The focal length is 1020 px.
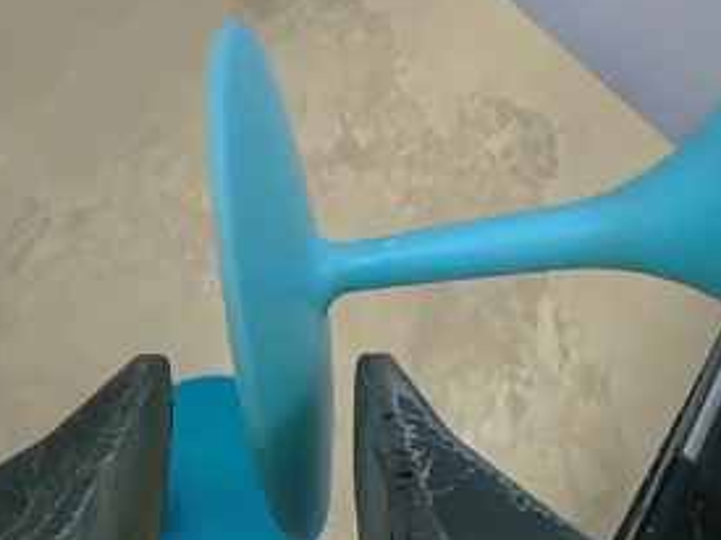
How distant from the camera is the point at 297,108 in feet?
2.192

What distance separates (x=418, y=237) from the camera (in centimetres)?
14.4

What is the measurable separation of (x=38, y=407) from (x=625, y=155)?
470mm

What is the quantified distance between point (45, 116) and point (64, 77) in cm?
3.1

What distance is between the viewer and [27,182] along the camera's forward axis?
572 mm

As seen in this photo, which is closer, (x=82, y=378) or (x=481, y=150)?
(x=82, y=378)

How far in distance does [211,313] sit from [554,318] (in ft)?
0.778

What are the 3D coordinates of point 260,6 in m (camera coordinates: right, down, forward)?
(-0.068, -0.181, 0.688)

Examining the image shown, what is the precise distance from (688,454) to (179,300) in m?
0.347

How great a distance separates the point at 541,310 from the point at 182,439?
0.319m

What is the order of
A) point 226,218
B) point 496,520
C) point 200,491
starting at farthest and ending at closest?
point 200,491, point 226,218, point 496,520

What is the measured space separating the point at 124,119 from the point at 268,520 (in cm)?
28.7

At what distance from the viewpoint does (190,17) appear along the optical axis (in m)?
0.661

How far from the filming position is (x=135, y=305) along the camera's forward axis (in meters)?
0.571

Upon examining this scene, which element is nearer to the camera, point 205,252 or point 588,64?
point 205,252

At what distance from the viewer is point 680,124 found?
0.820m

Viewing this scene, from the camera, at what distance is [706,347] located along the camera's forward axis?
73.3 cm

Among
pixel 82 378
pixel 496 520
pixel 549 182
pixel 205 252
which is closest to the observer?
pixel 496 520

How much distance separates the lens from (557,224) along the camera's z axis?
141mm

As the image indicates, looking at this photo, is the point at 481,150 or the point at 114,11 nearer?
the point at 114,11

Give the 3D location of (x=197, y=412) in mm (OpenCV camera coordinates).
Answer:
(-67, 58, 421)

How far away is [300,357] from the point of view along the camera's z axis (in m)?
0.132

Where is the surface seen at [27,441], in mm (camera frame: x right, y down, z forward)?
(-171, 88, 521)
